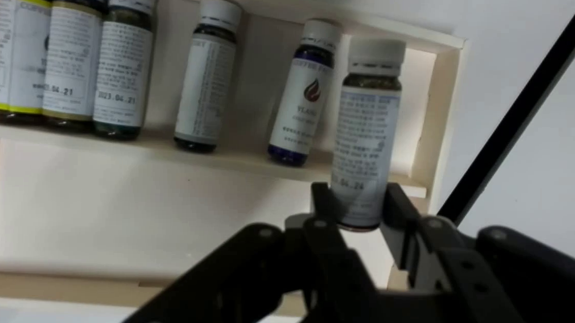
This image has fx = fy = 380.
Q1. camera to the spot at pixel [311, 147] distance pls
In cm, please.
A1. 22.5 centimeters

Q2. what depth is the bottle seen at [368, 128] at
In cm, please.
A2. 15.2 centimeters

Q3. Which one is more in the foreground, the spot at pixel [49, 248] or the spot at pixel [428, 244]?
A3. The spot at pixel [428, 244]

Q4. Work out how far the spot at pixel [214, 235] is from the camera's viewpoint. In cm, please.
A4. 22.9 centimeters

